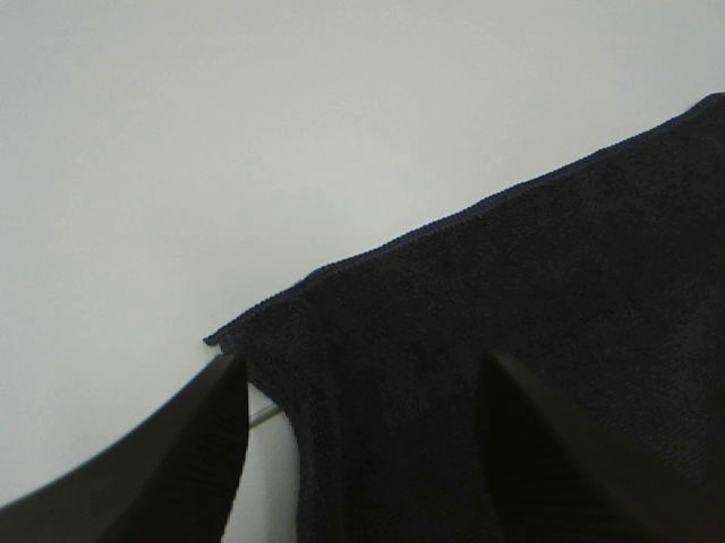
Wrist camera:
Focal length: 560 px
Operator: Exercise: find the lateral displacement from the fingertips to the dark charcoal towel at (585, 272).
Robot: 86 millimetres right.
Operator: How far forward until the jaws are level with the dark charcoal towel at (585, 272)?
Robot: 93 millimetres.
